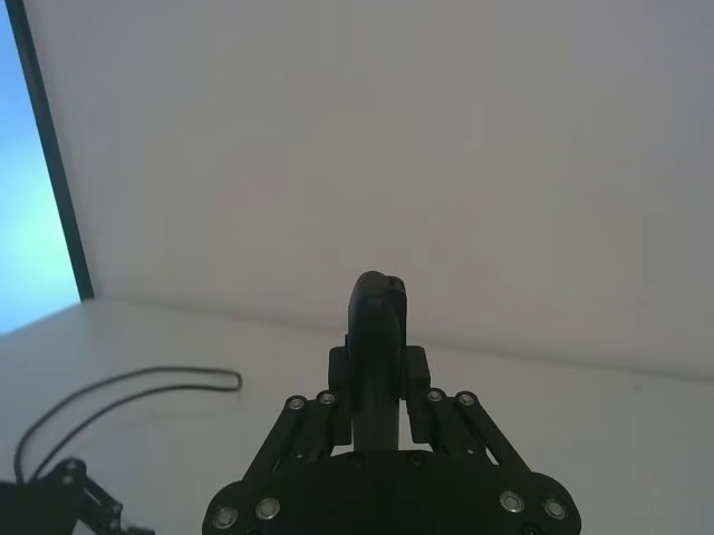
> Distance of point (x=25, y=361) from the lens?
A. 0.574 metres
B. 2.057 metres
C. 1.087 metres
A. 0.574 metres
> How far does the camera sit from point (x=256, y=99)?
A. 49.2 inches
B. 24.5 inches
B. 24.5 inches
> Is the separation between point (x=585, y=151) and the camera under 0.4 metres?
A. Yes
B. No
B. No
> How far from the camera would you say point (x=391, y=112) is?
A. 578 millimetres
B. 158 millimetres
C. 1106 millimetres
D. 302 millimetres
A. 578 millimetres
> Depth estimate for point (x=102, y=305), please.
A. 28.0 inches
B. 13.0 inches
A. 28.0 inches
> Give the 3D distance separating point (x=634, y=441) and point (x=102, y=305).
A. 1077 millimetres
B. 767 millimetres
B. 767 millimetres
